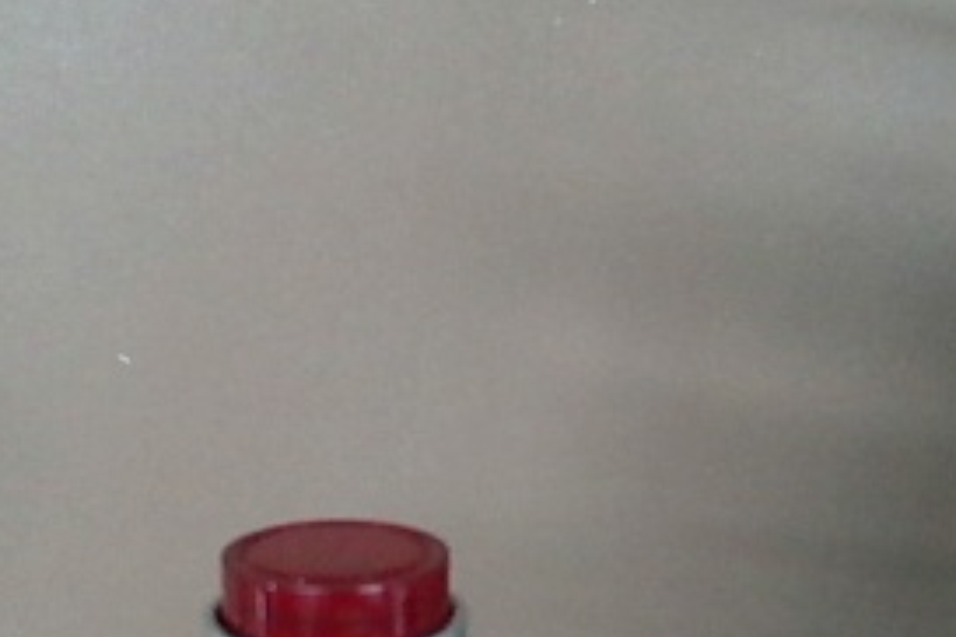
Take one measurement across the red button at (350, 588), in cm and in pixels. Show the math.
Actual size ≈ 2.3 cm
Edge pixels: (222, 588), (449, 588)
Size in the image = 449 − 222 = 227 px
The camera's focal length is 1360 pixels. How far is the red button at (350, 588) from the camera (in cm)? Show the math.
Depth = focal length × actual size ÷ size in the image = 1360 × 2.3 ÷ 227 = 13.8 cm
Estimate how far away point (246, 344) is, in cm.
35.6
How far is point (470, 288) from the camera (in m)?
0.35
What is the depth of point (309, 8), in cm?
33.3
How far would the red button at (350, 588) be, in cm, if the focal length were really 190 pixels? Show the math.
Depth = focal length × actual size ÷ size in the image = 190 × 2.3 ÷ 227 = 1.9 cm
